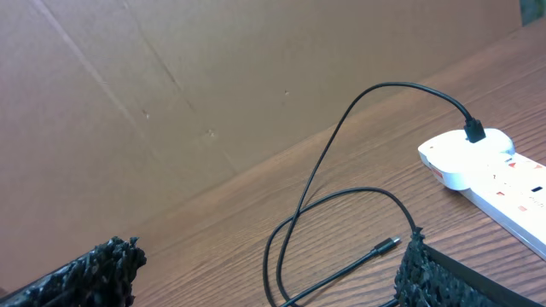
What's the range from the camera to the surface at x=75, y=17?
Approximately 0.539 meters
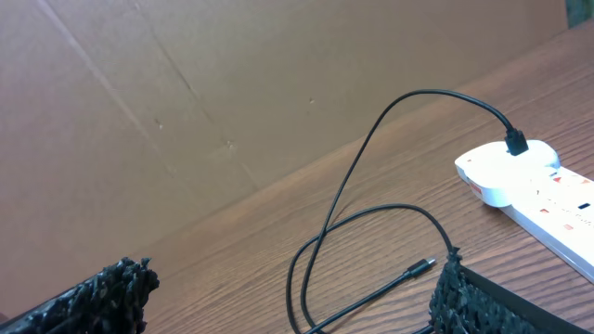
What's the range from the camera to the surface at x=24, y=84?
Approximately 0.584 meters
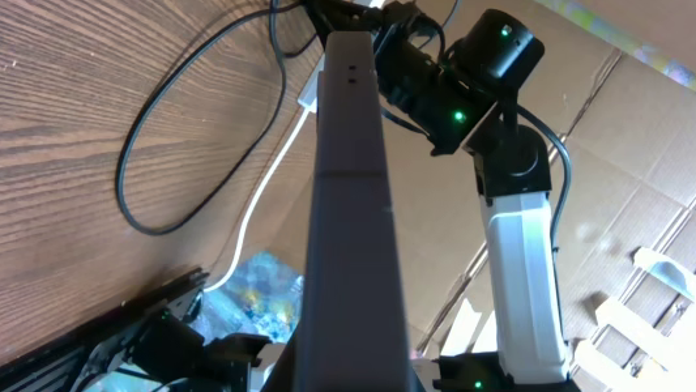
What's the range from the camera to the surface at x=586, y=335?
Approximately 0.971 meters
